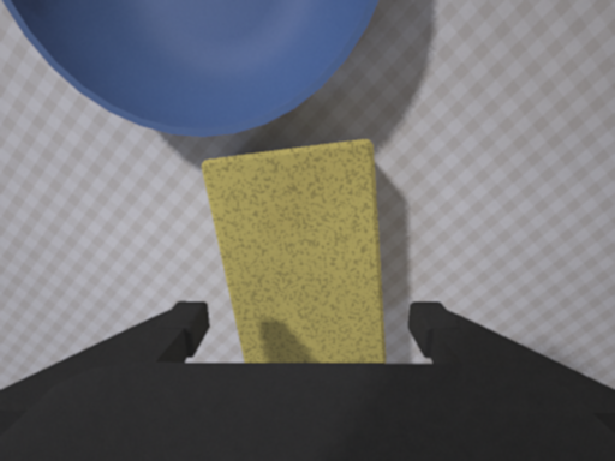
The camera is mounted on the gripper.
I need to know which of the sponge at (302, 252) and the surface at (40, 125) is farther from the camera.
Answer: the surface at (40, 125)
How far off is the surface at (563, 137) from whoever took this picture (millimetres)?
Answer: 147 millimetres
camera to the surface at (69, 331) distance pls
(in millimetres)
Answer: 192 millimetres
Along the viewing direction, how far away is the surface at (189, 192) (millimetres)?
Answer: 162 millimetres
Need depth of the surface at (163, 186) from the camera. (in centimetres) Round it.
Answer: 16 centimetres
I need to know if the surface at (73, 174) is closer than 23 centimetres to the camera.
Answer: yes
